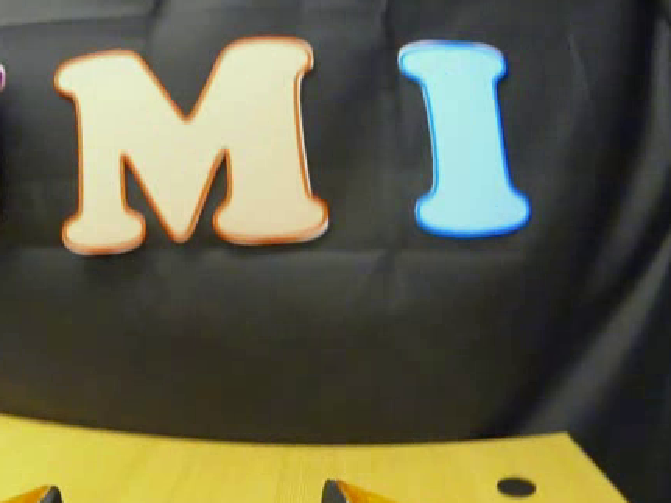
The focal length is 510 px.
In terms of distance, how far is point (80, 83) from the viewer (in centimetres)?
64.3

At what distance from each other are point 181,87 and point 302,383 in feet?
1.752

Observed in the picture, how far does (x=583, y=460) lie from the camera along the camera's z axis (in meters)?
0.667

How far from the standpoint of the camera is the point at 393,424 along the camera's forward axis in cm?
75.3

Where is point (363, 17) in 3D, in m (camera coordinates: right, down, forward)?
(0.066, -0.409, 0.709)

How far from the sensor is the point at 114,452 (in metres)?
0.638

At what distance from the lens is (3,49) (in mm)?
575

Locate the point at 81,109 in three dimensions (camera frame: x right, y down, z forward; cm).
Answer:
(-36.4, -24.8, 64.8)

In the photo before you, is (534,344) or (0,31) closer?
(0,31)

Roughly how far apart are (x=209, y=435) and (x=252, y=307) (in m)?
0.246

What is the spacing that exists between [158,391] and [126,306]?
162 millimetres

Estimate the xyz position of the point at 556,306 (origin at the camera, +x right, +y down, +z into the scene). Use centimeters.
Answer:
(37.5, 9.5, 77.7)

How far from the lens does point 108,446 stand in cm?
65.4

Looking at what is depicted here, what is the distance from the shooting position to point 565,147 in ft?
2.492

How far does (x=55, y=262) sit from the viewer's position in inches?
26.37

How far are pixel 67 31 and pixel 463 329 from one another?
2.594 feet

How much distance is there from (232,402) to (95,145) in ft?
1.613

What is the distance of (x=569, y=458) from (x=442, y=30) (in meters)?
0.777

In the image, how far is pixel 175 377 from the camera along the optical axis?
28.06 inches
